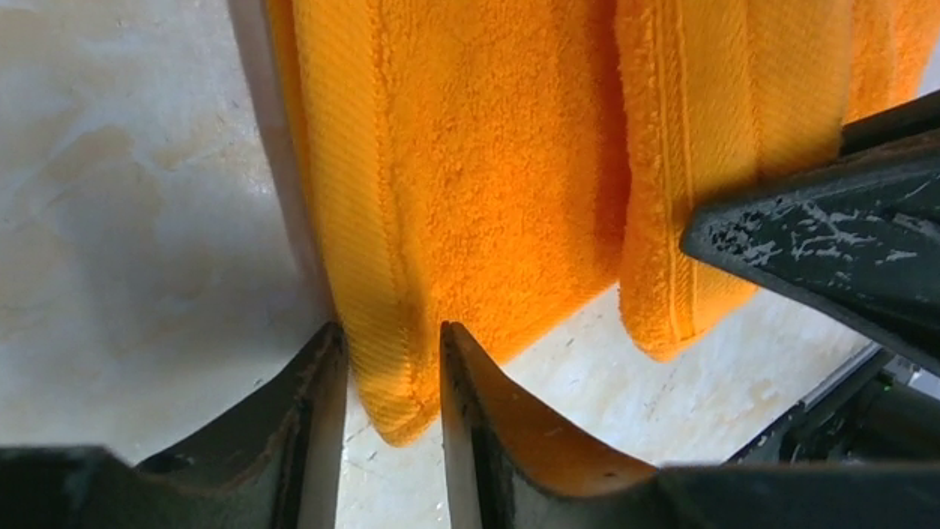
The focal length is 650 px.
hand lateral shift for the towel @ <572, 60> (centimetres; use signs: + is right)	4
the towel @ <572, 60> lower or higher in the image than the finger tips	higher
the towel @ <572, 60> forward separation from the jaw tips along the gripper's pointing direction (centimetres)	5
